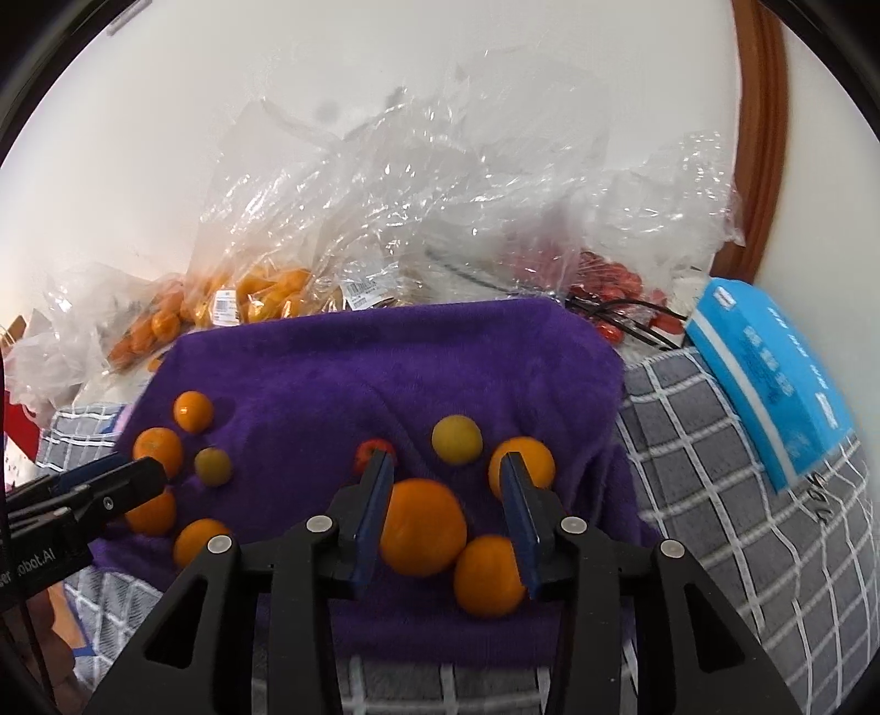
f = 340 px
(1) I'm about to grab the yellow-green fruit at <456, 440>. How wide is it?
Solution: about 2.6 cm
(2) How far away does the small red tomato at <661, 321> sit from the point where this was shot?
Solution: about 24.7 cm
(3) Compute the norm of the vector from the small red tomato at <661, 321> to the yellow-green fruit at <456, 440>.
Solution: about 20.9 cm
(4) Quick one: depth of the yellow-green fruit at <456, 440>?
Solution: about 17.2 cm
